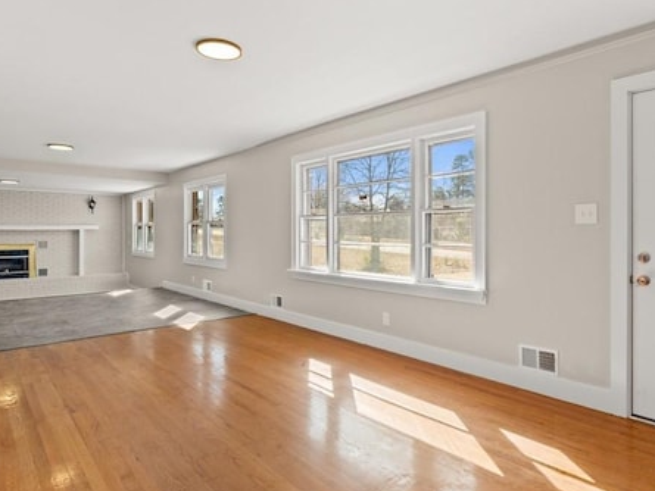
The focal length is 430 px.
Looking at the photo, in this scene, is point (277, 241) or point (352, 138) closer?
point (352, 138)

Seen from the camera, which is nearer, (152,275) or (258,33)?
(258,33)

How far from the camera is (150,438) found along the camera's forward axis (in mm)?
2466

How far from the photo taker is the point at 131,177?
8.25 m

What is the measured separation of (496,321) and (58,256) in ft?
36.6

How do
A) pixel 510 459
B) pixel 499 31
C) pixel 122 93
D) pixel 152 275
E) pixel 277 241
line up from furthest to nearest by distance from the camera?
1. pixel 152 275
2. pixel 277 241
3. pixel 122 93
4. pixel 499 31
5. pixel 510 459

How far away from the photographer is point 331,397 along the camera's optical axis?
118 inches

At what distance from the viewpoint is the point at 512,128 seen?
3.06 metres

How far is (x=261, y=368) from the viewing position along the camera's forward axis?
3.67m

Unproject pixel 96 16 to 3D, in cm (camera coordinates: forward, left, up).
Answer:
(243, 126, 125)

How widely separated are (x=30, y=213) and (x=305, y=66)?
33.3ft

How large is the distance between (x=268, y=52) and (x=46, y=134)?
12.7 ft

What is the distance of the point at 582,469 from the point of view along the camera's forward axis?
198 centimetres

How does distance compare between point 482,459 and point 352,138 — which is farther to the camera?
point 352,138

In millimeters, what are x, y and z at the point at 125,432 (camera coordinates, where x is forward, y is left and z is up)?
(2545, 1128, -1057)

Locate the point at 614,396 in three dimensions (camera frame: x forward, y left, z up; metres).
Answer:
(2.54, -1.76, -0.92)

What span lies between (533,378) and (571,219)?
1135 mm

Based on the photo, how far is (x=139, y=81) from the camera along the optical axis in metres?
3.49

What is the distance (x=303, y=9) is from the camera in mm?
2287

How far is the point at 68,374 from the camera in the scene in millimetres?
3633

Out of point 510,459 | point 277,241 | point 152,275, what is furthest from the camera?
point 152,275

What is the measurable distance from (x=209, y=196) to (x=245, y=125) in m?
2.82

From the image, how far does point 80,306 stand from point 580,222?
685cm
